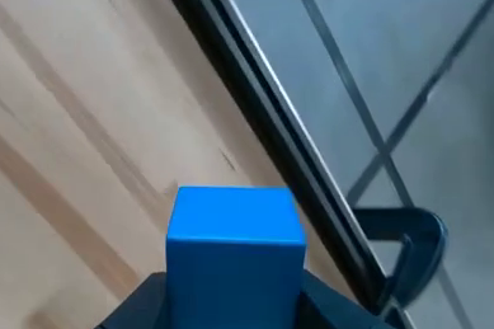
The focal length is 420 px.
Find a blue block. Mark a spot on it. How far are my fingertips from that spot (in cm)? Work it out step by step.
Where the fingertips would meet: pixel (226, 289), depth ≈ 10.9 cm
Blue block: pixel (235, 235), depth ≈ 8.9 cm
Forward = object depth − fingertip depth = 8.9 − 10.9 = -2.0 cm
Right of the fingertips ≈ 0.0 cm
Down from the fingertips ≈ -1.5 cm
Total distance = √(forward² + right² + down²) = √((-2.0)² + 0.0² + (-1.5)²) = 2.5 cm
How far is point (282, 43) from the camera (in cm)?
158.4
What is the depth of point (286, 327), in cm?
8.7
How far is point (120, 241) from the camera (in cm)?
22.5
